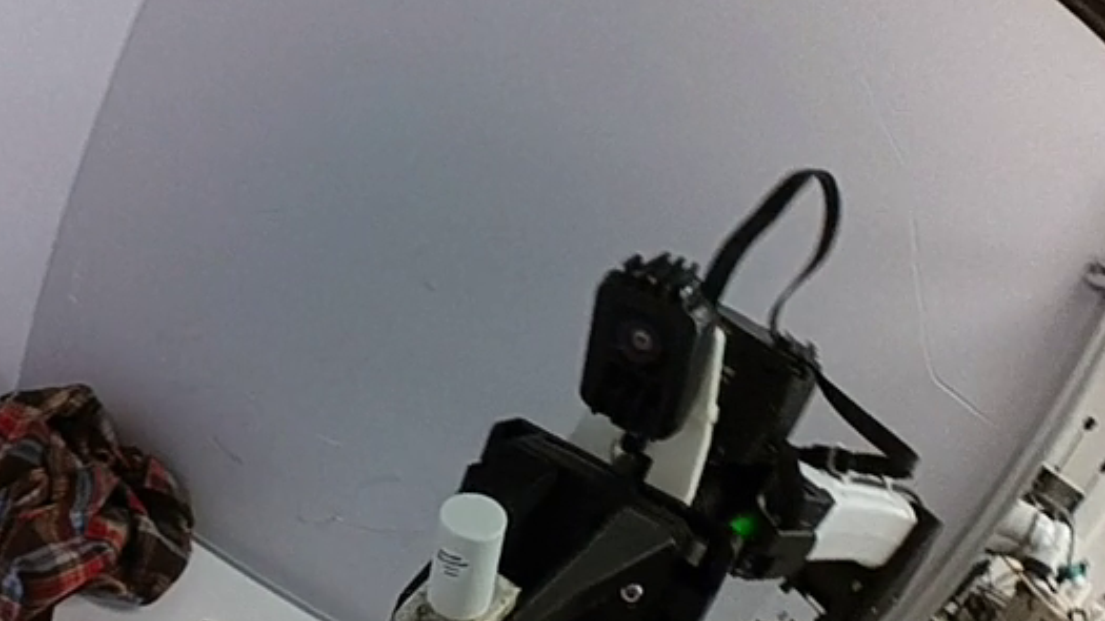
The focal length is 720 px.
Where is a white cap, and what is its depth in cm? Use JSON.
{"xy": [474, 521], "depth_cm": 15.4}
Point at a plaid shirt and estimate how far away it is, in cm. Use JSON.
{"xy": [15, 510], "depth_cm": 50.9}
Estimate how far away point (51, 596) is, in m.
0.50
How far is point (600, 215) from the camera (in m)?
0.63
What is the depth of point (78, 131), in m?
0.69
